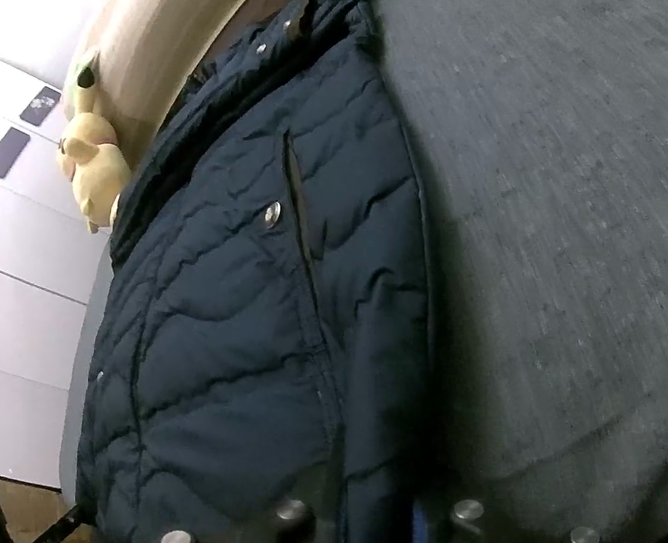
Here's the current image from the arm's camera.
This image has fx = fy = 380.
Q1. Pixel x=442, y=218 is how far from the camera? Report lengths in meters. Just the number.
A1. 0.147

Q2. What's the distance from my viewpoint to pixel x=71, y=230? Report lengths in meters. Just the number.
A2. 1.487

Q3. What's the distance from my viewpoint to pixel x=449, y=492? Report lengths in meters. Just the number.
A3. 0.080

